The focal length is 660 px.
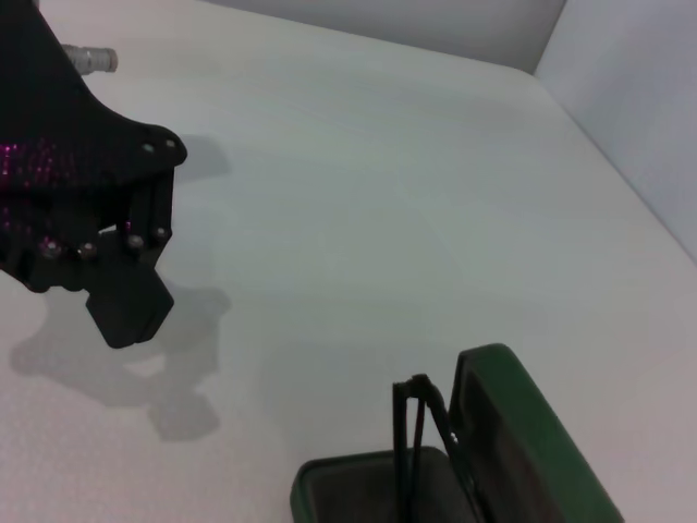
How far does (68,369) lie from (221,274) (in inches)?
3.76

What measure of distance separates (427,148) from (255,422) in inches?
12.37

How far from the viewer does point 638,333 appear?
423mm

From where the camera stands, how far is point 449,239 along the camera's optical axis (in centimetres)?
44.3

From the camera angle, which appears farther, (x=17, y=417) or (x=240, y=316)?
(x=240, y=316)

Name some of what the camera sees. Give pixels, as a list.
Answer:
- glasses (415,437)

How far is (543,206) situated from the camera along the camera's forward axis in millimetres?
519

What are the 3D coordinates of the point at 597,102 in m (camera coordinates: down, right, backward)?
(-0.160, 0.240, -0.662)

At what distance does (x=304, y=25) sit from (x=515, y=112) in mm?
226

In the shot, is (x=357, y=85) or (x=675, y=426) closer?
(x=675, y=426)

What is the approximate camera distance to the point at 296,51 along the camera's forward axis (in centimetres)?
60.5

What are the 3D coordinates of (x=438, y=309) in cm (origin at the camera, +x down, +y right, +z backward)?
(2.7, 4.8, -38.2)

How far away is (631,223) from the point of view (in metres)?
0.537

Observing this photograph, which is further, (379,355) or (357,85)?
(357,85)

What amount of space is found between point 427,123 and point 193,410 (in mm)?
368

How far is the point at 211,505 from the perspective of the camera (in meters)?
0.253

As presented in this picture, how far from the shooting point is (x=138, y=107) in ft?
1.481

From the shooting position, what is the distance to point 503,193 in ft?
1.690
